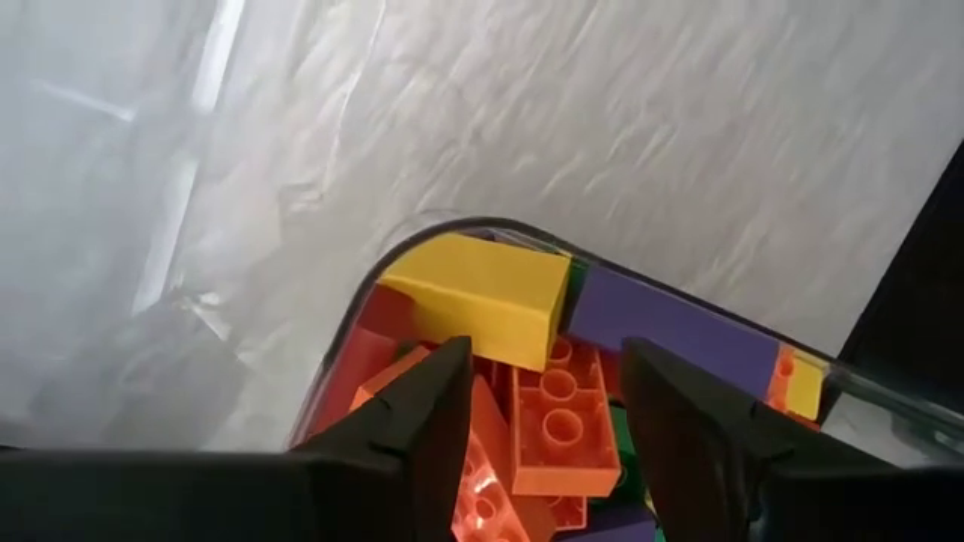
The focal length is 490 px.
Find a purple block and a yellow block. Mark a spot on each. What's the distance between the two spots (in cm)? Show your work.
Purple block: pixel (624, 307), depth ≈ 16.7 cm
Yellow block: pixel (484, 286), depth ≈ 15.8 cm
Difference across the image ≈ 4.8 cm
Depth difference = 16.7 − 15.8 = 0.9 cm
Total distance = √(difference across the image² + depth difference²) = √(4.8² + 0.9²) = 4.9 cm
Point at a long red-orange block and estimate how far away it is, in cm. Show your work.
Pixel: (564, 438)
Edges: (563, 339), (566, 495)
Size in pixels = √((566 − 563)² + (495 − 339)²) = 156 px
Actual size ≈ 5.1 cm
Depth = focal length × actual size ÷ size in pixels = 490 × 5.1 ÷ 156 = 16.0 cm
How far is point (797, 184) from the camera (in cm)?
24.0
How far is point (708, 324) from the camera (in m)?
0.170
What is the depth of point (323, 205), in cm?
19.7
